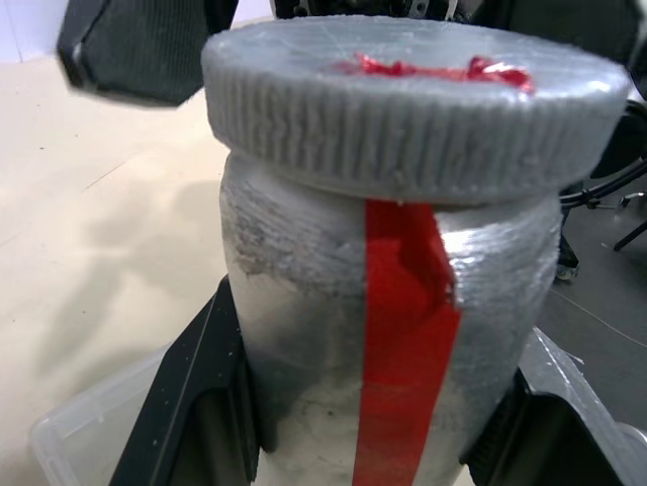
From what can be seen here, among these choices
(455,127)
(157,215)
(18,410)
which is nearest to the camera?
(455,127)

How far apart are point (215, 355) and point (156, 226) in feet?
1.003

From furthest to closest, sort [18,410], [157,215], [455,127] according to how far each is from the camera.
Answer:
[157,215] > [18,410] > [455,127]

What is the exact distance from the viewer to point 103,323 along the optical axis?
0.829ft

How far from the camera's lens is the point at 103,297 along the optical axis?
0.270m

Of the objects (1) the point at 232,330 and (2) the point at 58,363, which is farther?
(2) the point at 58,363

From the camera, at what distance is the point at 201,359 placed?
6.2 centimetres

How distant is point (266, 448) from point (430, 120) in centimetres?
6.0

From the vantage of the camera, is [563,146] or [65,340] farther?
[65,340]

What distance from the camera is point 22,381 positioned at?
0.706 feet

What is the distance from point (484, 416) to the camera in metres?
0.061

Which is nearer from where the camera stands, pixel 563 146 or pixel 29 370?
pixel 563 146

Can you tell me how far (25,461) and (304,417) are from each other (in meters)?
0.195

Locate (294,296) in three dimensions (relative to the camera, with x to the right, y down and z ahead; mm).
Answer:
(-4, 7, 54)

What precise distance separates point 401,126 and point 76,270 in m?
0.304

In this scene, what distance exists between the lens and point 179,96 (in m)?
0.069

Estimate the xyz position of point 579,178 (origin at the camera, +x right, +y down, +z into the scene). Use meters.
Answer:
(0.035, -0.009, 0.054)

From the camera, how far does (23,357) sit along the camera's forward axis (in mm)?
227

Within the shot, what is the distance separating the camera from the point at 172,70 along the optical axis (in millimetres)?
66

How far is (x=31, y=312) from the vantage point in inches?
9.92

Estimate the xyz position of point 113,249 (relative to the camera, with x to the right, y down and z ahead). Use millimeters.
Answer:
(-163, 3, 309)

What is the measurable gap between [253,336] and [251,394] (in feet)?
0.042

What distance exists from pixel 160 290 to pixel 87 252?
7.2cm
